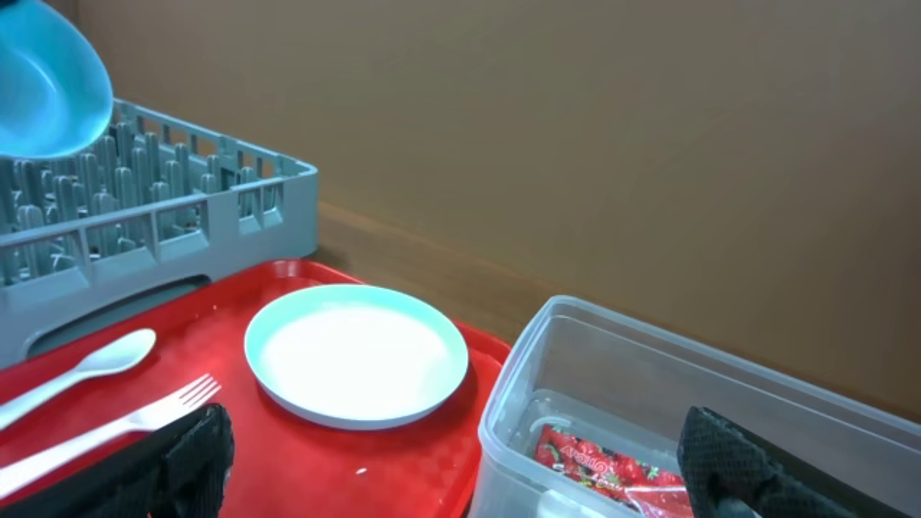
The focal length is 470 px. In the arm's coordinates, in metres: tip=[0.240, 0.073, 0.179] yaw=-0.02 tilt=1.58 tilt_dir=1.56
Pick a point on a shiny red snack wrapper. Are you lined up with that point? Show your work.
Shiny red snack wrapper: pixel (638, 484)
Going straight down, the gripper lands: below the picture
Offset right in the picture: about 0.163 m
Offset up in the picture: about 0.157 m
Picture right, in the arm's axes = (cos(yaw), sin(yaw)) = (cos(-0.02), sin(-0.02)) = (1.000, -0.020)
Picture up, in the arm's axes = (-sin(yaw), cos(yaw)) = (0.020, 1.000)
Move = offset right * picture right + offset up * picture up = 0.163 * (1.000, -0.020) + 0.157 * (0.020, 1.000) = (0.166, 0.154) m
Target = tip + move = (0.240, 0.073) + (0.166, 0.154) = (0.406, 0.227) m
Length of the move = sqrt(0.166^2 + 0.154^2) = 0.226 m
Lined up (within 0.02 m)? 0.226 >= 0.02, so no
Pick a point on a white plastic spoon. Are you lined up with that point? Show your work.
White plastic spoon: pixel (110, 360)
Going straight down, the gripper lands: below the picture
Offset right in the picture: about -0.218 m
Offset up in the picture: about 0.199 m
Picture right, in the arm's axes = (cos(yaw), sin(yaw)) = (cos(-0.02), sin(-0.02)) = (1.000, -0.020)
Picture up, in the arm's axes = (-sin(yaw), cos(yaw)) = (0.020, 1.000)
Move = offset right * picture right + offset up * picture up = -0.218 * (1.000, -0.020) + 0.199 * (0.020, 1.000) = (-0.214, 0.203) m
Target = tip + move = (0.240, 0.073) + (-0.214, 0.203) = (0.026, 0.276) m
Length of the move = sqrt((-0.214)^2 + 0.203^2) = 0.295 m
Lined up (within 0.02 m)? 0.295 >= 0.02, so no
